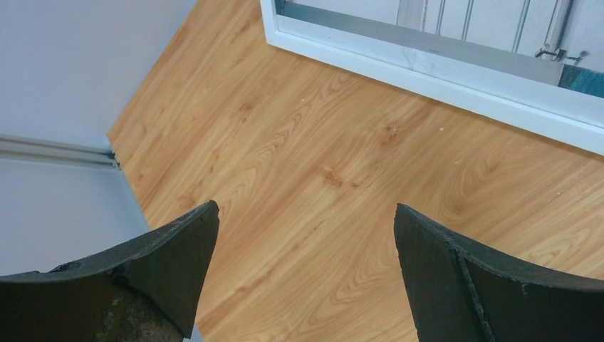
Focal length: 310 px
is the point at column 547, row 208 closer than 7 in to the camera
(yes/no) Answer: no
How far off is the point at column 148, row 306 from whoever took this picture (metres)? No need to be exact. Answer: About 0.08 m.
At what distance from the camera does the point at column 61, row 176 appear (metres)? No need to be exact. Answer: Estimated at 0.57 m.
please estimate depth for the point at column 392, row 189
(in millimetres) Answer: About 354 mm from the camera.
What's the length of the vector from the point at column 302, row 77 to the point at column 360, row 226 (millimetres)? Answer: I get 216 mm.
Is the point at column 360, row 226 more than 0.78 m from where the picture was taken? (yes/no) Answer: no
